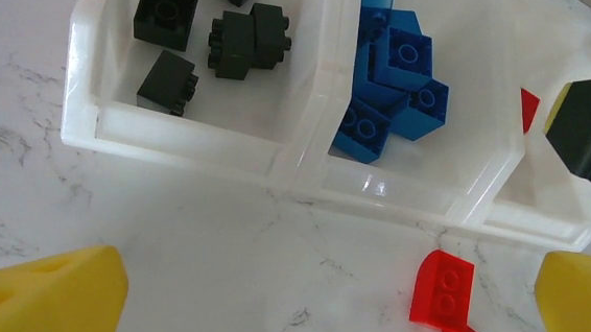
Suppose a half-photo thumbnail must include the blue brick seen at (403, 64). Which half, right or left, should it show?
Answer: Right
Measuring x from the photo's centre, increasing to the left, is the stray red lego seen at (443, 291)'s horizontal error negative or positive?
Answer: Negative
For the quickest grab of the stray red lego seen at (443, 291), should the gripper parked at the right or left edge of the picture be used?
Answer: Right
